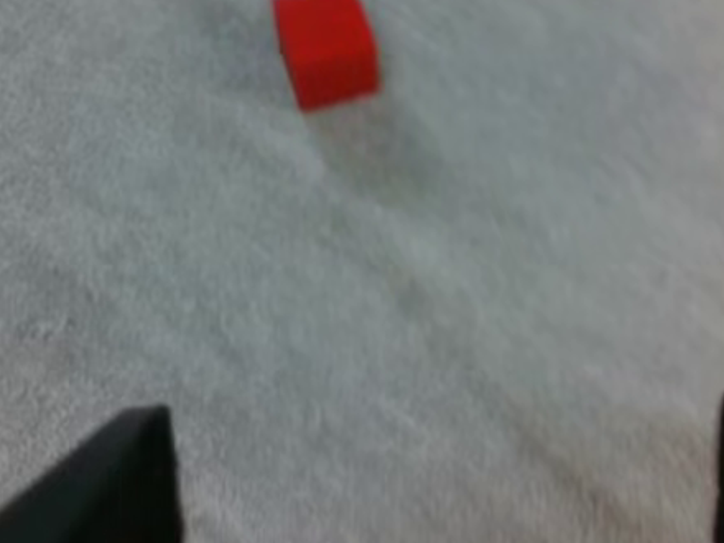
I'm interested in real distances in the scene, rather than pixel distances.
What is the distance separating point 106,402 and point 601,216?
0.769 ft

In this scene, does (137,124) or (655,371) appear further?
(137,124)

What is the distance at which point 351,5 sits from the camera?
459mm

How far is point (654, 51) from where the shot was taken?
49.0 cm

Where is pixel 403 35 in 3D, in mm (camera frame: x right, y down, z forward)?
(21, -117, 496)

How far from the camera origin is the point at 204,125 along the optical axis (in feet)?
1.569

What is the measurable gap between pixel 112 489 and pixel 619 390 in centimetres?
36.2

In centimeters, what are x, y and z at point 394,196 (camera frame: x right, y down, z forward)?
(1.5, -3.5, 46.4)

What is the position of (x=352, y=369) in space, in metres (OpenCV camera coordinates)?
(-0.004, 0.042, 0.434)

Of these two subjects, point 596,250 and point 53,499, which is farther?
point 596,250

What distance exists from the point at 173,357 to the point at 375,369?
0.087 metres

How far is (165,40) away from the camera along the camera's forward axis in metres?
0.496

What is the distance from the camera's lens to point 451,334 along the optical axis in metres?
0.439

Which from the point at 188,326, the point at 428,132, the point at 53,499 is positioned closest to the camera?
the point at 53,499

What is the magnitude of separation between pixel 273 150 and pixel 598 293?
6.46 inches

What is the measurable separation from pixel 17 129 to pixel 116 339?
0.118 m

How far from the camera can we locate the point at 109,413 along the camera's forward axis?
0.428 m

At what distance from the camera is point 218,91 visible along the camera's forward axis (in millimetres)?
485

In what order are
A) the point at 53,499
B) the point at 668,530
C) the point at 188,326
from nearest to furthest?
1. the point at 53,499
2. the point at 668,530
3. the point at 188,326

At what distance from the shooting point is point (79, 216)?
1.513 feet

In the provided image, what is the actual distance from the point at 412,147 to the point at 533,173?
5.9 centimetres

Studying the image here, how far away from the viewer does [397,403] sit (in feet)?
1.405

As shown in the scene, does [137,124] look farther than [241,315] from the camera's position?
Yes
